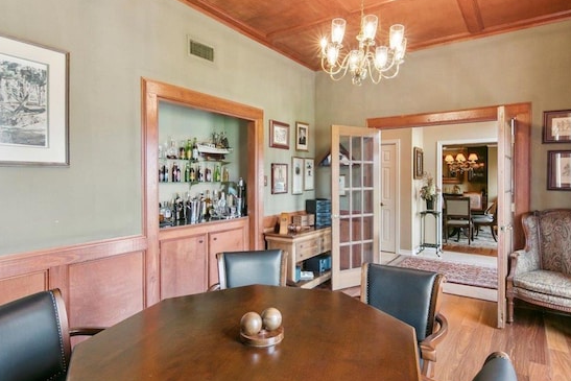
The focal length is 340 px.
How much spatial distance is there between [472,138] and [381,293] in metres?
5.36

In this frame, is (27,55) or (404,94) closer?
(27,55)

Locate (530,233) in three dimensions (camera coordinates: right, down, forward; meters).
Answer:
(2.57, 0.45, 3.43)

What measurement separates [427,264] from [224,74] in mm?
4396

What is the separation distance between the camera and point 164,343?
1.37 m

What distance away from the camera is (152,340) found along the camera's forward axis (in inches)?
55.2

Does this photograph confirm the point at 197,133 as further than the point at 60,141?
Yes

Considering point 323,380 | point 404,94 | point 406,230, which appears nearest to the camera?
point 323,380

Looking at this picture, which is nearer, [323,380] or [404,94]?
[323,380]

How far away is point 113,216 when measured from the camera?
2657 mm

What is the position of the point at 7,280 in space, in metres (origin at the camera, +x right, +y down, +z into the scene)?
(-1.68, 0.54, 2.15)

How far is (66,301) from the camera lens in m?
2.39

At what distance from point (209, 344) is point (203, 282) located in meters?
2.10

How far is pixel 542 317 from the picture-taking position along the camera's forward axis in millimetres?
3415

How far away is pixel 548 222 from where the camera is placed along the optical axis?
3.39m

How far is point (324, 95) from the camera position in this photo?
5.00 meters

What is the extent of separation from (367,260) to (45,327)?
3687 millimetres

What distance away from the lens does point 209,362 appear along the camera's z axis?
48.4 inches

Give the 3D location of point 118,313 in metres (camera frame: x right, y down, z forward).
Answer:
(-1.27, 0.94, 2.67)

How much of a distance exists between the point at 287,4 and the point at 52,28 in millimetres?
1909

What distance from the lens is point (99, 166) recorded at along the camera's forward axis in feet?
8.45

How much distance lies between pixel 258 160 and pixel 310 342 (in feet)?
9.26

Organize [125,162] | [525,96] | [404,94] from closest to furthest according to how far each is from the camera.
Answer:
[125,162], [525,96], [404,94]
